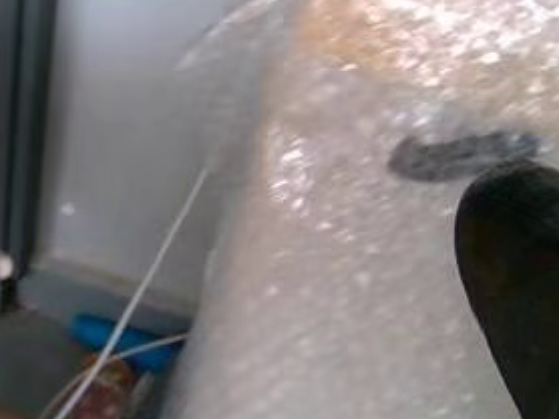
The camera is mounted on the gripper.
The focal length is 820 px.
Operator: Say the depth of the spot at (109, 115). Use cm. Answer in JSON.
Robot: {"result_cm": 101.3}
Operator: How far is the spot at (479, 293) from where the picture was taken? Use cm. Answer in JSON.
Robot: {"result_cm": 10.4}
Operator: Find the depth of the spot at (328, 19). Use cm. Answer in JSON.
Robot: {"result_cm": 32.6}
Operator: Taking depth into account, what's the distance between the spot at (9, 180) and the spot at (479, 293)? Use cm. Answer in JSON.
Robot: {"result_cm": 100.8}
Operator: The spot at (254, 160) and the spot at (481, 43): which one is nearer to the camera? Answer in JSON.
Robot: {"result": "spot at (481, 43)"}
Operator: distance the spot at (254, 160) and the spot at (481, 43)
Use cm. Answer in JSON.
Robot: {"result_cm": 10.7}
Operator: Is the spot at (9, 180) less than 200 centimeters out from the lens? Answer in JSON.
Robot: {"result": true}
